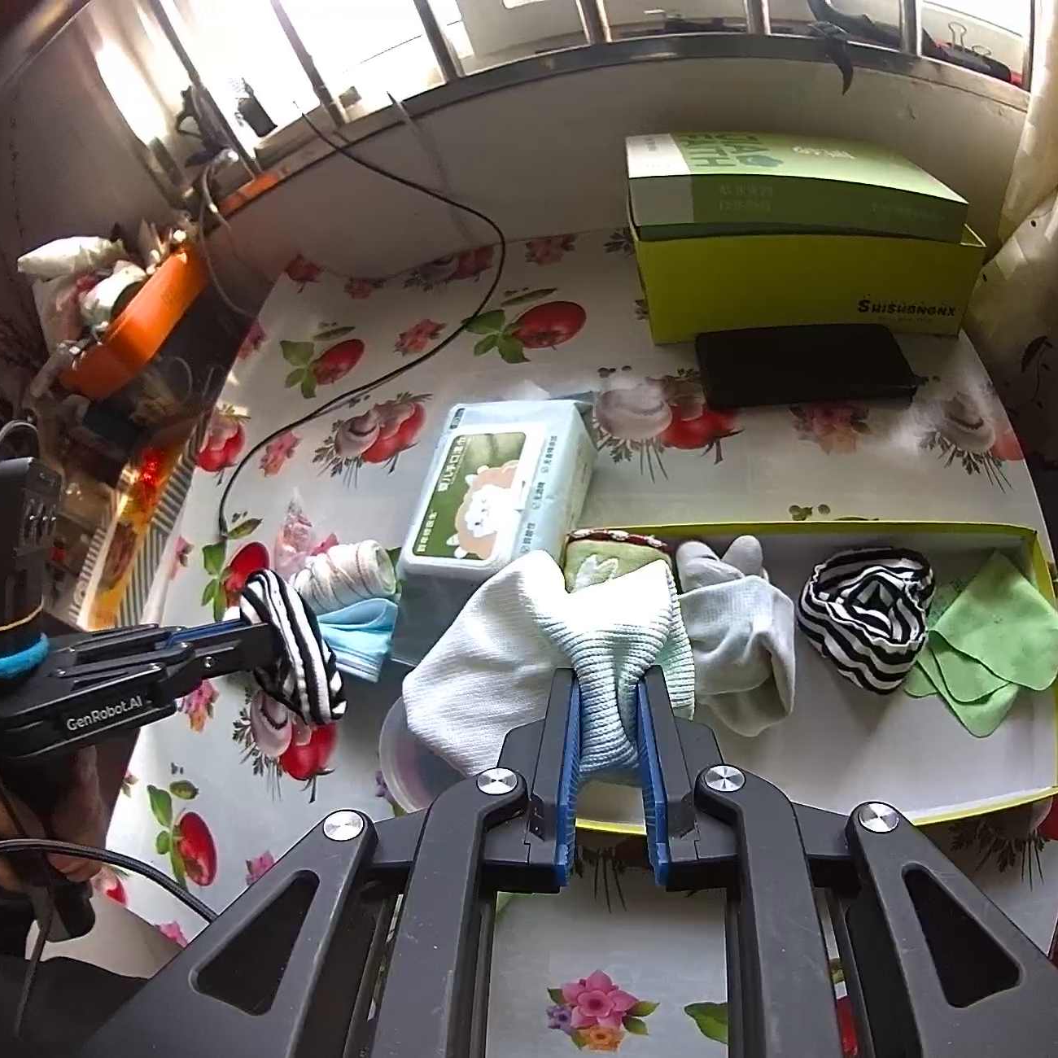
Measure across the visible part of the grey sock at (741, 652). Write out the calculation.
Actual size ~ 9.6 cm
Edge pixels: (730, 544), (751, 737)
Size in the image = sqrt((751 - 730)**2 + (737 - 544)**2) = 194 px
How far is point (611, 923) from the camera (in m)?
0.210
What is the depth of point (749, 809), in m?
0.071
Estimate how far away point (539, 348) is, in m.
0.399
